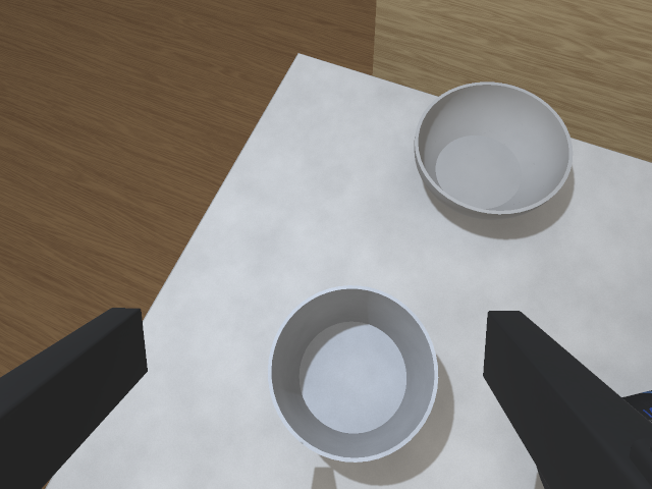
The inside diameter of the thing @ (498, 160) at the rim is 11.0 centimetres.
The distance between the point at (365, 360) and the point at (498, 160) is 20.1 centimetres.
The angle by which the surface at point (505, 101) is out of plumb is 16°.
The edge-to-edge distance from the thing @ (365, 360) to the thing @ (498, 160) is 9.2 centimetres.
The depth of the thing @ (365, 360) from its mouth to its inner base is 6.8 centimetres.
